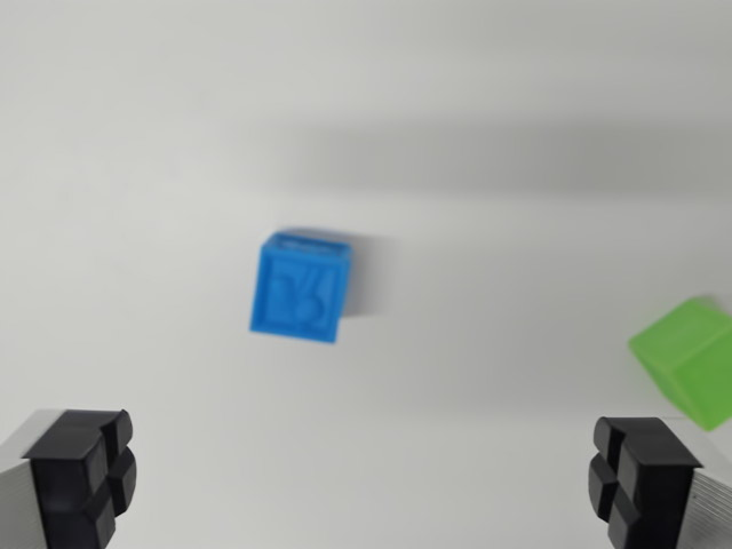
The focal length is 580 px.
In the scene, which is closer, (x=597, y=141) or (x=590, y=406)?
(x=597, y=141)

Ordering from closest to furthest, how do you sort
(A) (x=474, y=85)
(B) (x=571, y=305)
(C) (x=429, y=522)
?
(A) (x=474, y=85) → (B) (x=571, y=305) → (C) (x=429, y=522)

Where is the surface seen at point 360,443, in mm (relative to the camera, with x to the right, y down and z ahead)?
(-10, 120, 419)

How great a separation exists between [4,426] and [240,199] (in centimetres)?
23.4

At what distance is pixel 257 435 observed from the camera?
1.366ft

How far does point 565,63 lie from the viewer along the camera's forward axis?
367 mm

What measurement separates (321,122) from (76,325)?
216 mm

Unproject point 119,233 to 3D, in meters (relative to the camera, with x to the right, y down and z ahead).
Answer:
(-0.168, -0.028, 0.384)

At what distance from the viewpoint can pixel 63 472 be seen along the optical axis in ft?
0.293

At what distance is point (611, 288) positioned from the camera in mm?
398

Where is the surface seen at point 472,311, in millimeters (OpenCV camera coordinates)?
(68, 24, 400)

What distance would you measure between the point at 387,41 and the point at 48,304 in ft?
0.927

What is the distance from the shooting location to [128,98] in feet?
1.202

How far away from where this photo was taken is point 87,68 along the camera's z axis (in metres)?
0.362

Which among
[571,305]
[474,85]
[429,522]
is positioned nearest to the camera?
[474,85]

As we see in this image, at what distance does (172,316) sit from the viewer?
0.397 m

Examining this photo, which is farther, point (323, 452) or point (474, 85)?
point (323, 452)

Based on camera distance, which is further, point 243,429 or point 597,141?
point 243,429

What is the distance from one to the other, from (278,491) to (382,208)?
220 mm

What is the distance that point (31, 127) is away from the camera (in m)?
0.369

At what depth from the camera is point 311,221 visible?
0.386 metres

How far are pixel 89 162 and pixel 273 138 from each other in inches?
4.68

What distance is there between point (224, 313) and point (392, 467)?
16.4 cm
